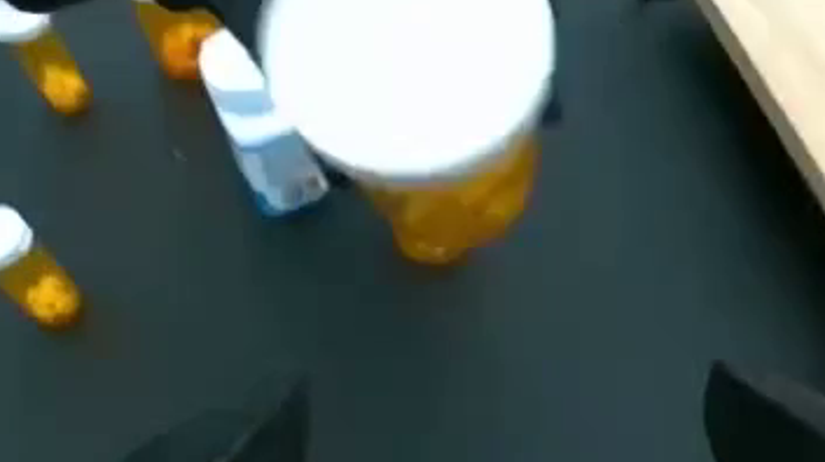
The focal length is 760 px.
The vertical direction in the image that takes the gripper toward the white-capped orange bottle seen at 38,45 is up.
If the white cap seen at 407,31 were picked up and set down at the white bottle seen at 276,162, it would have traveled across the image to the left.
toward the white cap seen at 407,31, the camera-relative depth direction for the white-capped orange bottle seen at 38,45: closer
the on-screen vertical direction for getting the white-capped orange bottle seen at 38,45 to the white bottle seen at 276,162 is down
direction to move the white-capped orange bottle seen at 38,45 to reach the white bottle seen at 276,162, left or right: right
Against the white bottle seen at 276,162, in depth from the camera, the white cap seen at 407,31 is closer.
